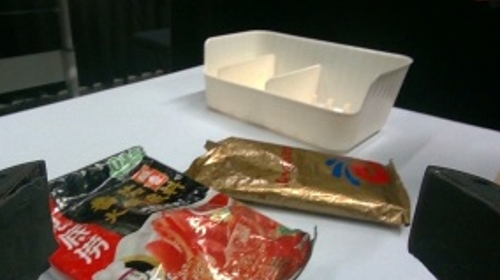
Question: To slide the brown packet located at (x=293, y=178) toward the crinkled packet located at (x=180, y=265), which way should I push it, right or left, from the camera's view? Return JSON.
Answer: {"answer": "left"}

Question: To crop this photo so the crinkled packet located at (x=180, y=265) stays in but the brown packet located at (x=293, y=178) is cut off, which side should I trim from, right or left? Return JSON.
Answer: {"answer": "right"}

Question: If the crinkled packet located at (x=180, y=265) and the brown packet located at (x=293, y=178) were towed in a line straight toward the camera, would the crinkled packet located at (x=180, y=265) be in front? Return JSON.
Answer: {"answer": "yes"}

